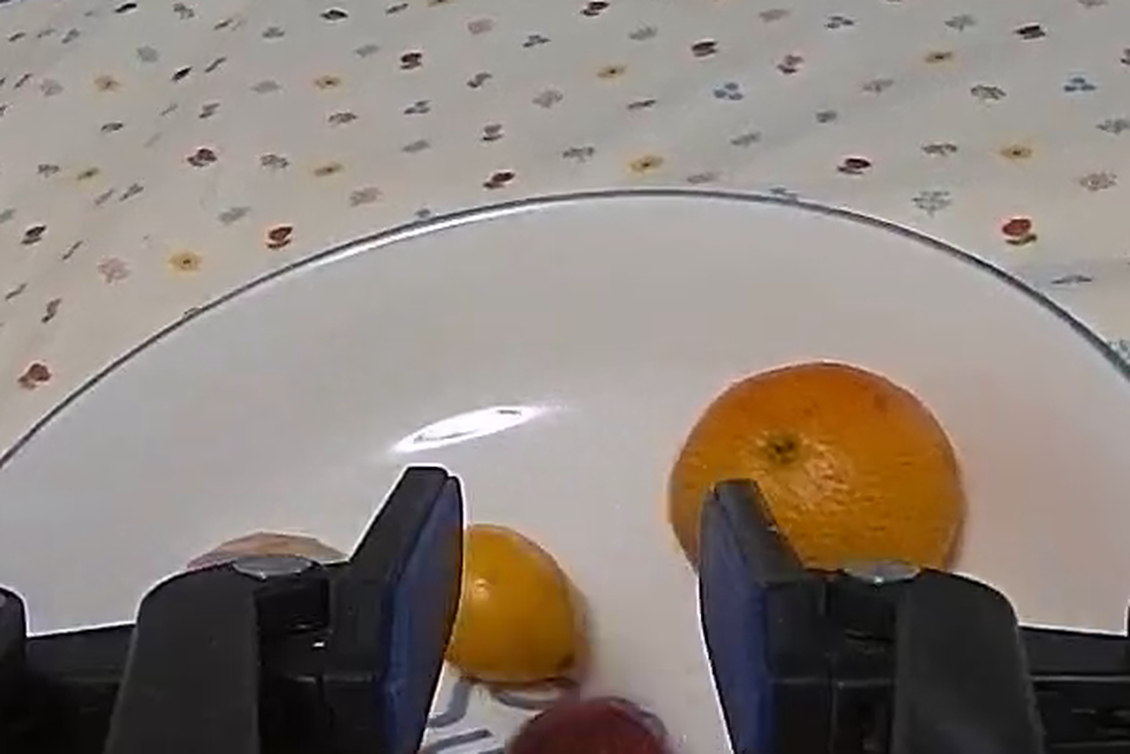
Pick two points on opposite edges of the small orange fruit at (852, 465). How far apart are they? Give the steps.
Physical size ≈ 4.2 cm
Edge pixels: (675, 465), (957, 465)
Size in the image = 957 - 675 = 282 px
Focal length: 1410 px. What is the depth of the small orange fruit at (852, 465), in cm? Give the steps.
Distance from the camera = focal length * physical size / size in the image = 1410 * 4.2 / 282 = 21.0 cm
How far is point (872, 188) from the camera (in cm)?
30.9
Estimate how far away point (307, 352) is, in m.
0.256
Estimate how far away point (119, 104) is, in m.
0.434
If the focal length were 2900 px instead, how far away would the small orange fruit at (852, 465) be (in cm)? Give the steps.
Distance from the camera = focal length * physical size / size in the image = 2900 * 4.2 / 282 = 43.2 cm
